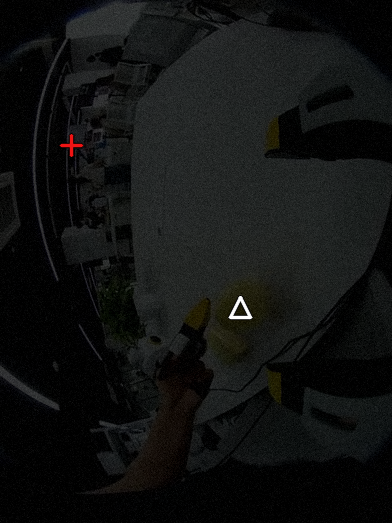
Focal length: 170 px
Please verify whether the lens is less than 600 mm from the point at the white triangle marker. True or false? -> true
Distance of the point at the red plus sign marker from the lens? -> 1898 mm
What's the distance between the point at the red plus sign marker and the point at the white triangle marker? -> 3412 mm
